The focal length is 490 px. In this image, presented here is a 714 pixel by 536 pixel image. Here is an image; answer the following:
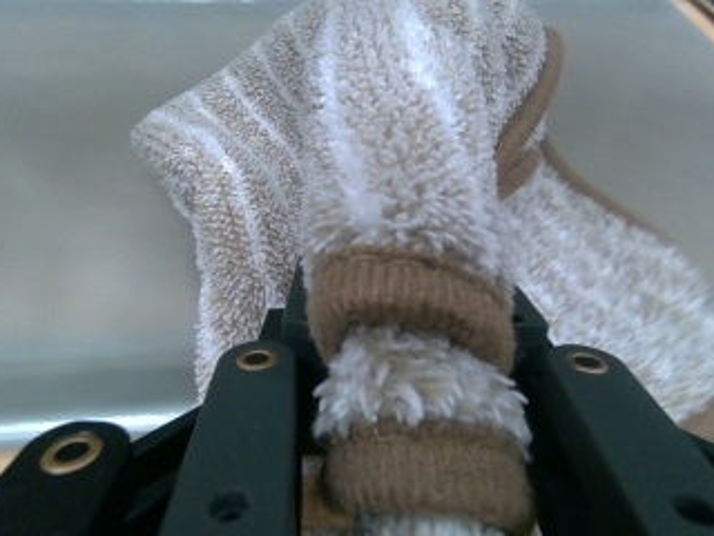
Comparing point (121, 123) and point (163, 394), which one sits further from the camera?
point (121, 123)

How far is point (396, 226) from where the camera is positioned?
7.3cm

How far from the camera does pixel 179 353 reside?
0.139 m

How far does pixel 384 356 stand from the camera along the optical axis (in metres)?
0.066

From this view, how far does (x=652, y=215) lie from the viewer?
0.181m

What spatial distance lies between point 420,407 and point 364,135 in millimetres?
46

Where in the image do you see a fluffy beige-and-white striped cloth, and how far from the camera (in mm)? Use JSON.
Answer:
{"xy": [404, 202], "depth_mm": 75}

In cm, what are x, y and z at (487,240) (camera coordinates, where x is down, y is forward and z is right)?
(-0.4, 7.4, 2.0)

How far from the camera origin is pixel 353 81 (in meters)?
0.090

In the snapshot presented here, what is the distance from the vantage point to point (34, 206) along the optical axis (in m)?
0.167

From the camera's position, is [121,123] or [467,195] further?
[121,123]

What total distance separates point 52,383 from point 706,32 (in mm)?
340

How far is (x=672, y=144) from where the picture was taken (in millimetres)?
205

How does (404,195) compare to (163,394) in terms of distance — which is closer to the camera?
(404,195)

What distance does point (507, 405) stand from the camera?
66 millimetres

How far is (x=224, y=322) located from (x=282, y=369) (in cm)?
4.2

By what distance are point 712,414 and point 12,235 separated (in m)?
0.209

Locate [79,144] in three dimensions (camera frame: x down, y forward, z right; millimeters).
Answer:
(-48, 186, -108)
